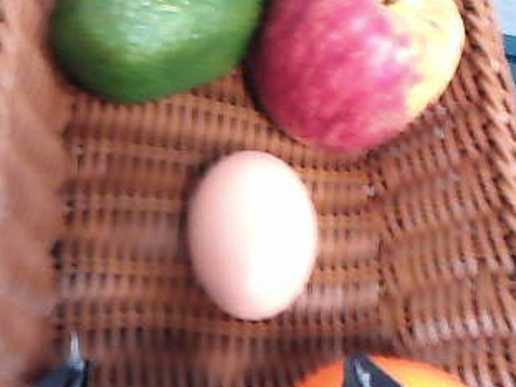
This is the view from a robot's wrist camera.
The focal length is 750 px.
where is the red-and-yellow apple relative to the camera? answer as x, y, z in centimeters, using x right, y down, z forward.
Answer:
(4.6, -5.4, 25.1)
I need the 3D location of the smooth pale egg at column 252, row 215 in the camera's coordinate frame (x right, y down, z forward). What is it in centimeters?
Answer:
(1.0, 0.5, 24.6)
